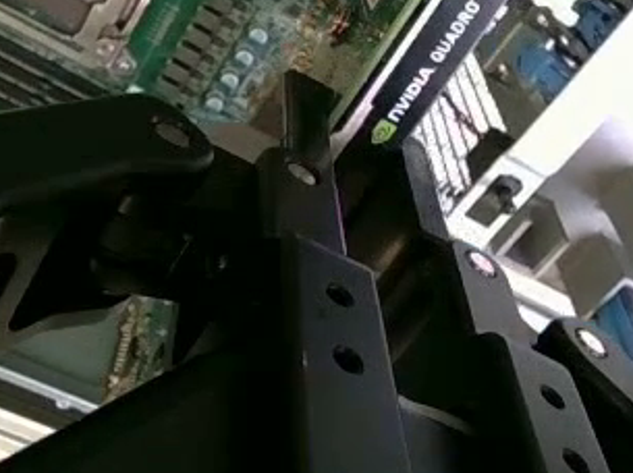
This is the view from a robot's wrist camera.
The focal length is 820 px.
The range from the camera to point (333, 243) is 10.5 cm.
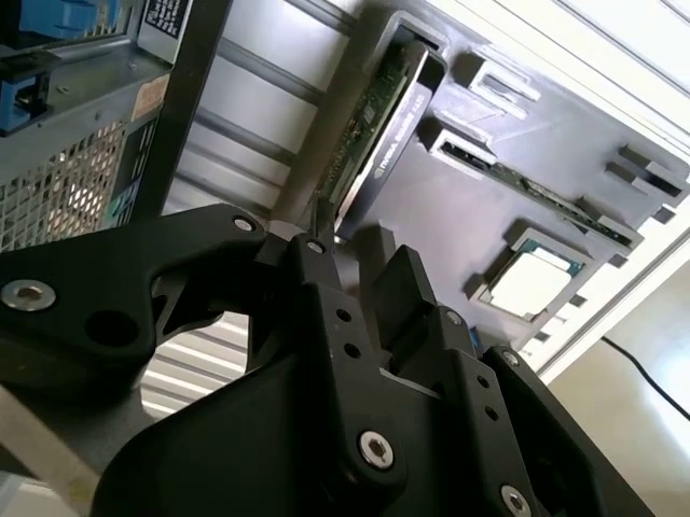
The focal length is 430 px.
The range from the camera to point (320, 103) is 23.5 cm.
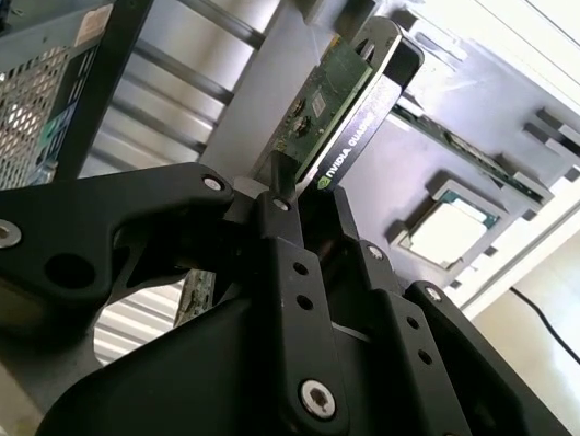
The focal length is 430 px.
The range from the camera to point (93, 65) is 23.0 cm.
